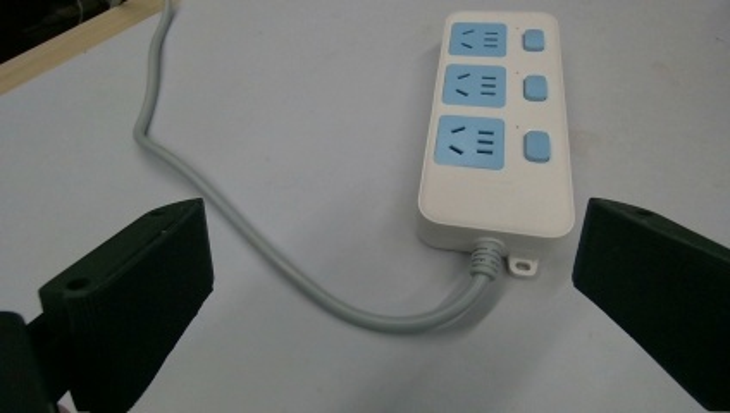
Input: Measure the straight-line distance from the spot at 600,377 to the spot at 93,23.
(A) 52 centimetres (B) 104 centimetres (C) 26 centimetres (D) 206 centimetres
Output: (A) 52 centimetres
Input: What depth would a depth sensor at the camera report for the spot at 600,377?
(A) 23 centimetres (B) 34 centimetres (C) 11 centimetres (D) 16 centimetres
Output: (D) 16 centimetres
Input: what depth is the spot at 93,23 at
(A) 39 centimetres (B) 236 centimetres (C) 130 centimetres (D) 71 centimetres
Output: (A) 39 centimetres
